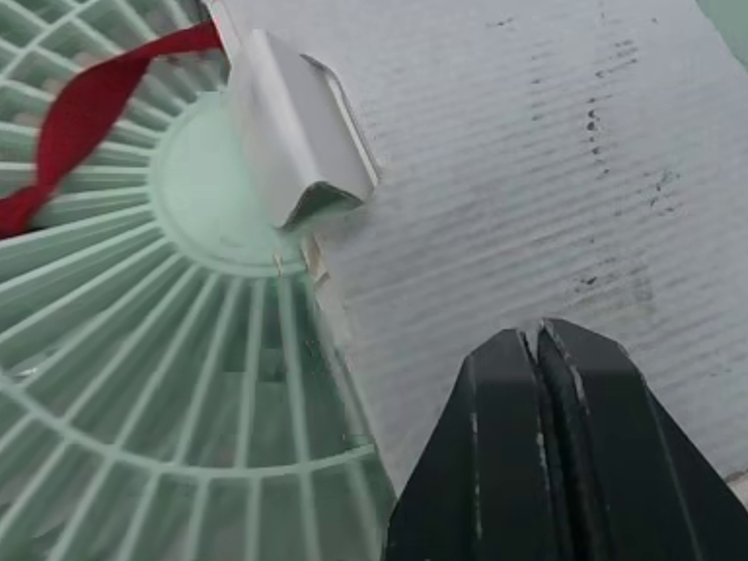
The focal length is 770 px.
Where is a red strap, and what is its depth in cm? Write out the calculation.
Pixel: (82, 113)
Endpoints: (56, 99), (98, 145)
Span in the image = √((98 − 56)² + (145 − 99)²) = 62 px
Actual span ≈ 1.0 cm
Distance from the camera = focal length × actual span / span in the image = 770 × 1.0 / 62 = 12.4 cm
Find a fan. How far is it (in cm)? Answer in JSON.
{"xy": [108, 443], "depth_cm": 10.4}
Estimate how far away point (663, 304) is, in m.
0.11
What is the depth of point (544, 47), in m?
0.13
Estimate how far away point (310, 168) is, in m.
0.11
